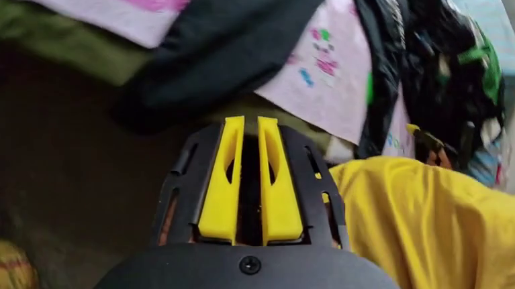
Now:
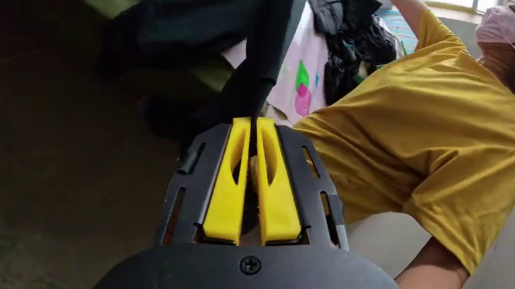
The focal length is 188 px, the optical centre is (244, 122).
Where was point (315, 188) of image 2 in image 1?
on the gripper
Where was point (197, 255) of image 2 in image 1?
on the gripper
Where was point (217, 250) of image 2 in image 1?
on the gripper
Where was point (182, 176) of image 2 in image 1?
on the gripper
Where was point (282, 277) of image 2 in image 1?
on the gripper
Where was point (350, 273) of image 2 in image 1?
on the gripper
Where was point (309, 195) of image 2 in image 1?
on the gripper
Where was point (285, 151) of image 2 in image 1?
on the gripper
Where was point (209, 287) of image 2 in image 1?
on the gripper
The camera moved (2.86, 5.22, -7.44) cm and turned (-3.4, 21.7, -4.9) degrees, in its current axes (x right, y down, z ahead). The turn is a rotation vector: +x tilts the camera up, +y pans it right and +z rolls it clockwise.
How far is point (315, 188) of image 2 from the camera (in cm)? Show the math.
Match in image 1: it moves with the camera, so can't triangulate
Estimated depth ≈ 7.6 cm
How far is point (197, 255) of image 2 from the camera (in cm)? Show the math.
Match in image 1: it moves with the camera, so can't triangulate
Estimated depth ≈ 4.8 cm
